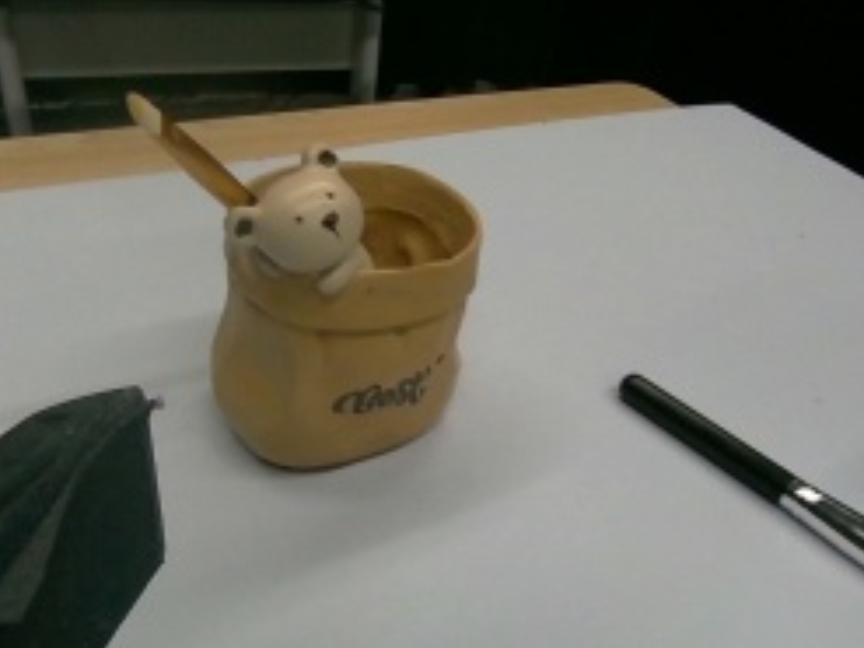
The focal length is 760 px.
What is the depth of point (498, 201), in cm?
42.0
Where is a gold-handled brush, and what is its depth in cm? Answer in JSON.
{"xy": [215, 176], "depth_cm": 18.4}
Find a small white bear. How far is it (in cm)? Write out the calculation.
Pixel: (299, 225)
Edges: (273, 185), (348, 282)
Size in the image = sqrt((348 - 273)**2 + (282 - 185)**2) = 123 px
Real size ~ 3.1 cm
Depth = focal length * real size / size in the image = 760 * 3.1 / 123 = 19.2 cm
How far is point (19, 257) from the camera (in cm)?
31.3
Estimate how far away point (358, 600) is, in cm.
21.9
